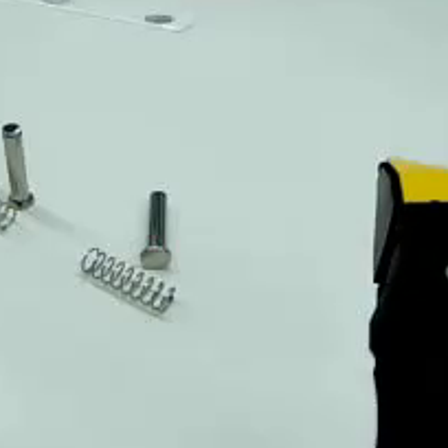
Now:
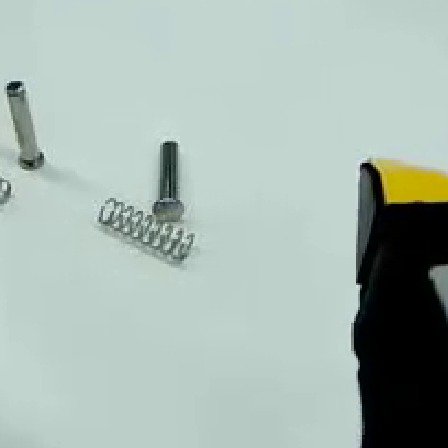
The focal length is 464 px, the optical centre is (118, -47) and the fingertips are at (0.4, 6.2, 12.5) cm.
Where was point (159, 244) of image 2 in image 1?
[139, 295]
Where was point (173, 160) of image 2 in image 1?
[161, 210]
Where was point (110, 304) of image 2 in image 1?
[93, 348]
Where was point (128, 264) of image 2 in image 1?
[110, 313]
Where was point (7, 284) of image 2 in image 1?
out of view
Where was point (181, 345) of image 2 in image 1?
[161, 391]
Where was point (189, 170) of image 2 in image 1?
[177, 220]
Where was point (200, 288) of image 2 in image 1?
[183, 338]
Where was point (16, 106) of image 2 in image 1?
[11, 147]
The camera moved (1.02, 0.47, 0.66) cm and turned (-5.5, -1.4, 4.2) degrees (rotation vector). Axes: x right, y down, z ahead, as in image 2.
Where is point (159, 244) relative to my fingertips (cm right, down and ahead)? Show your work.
In image 1: (139, 295)
Lens distortion: too large to triangulate
Depth ≈ 19.7 cm
Right of the camera ≈ 2.0 cm
Down from the camera ≈ 14.4 cm
From the fingertips = (right, down, depth) - fingertips = (2.0, 14.4, 19.7) - (0.4, 6.2, 12.5) = (1.6, 8.2, 7.2) cm
Would closing now pinch that exact spot? no
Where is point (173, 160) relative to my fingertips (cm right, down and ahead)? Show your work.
In image 1: (161, 210)
Lens distortion: too large to triangulate
Depth ≈ 24.3 cm
Right of the camera ≈ 3.1 cm
Down from the camera ≈ 11.7 cm
From the fingertips = (right, down, depth) - fingertips = (3.1, 11.7, 24.3) - (0.4, 6.2, 12.5) = (2.7, 5.5, 11.8) cm
Would closing now pinch that exact spot? no
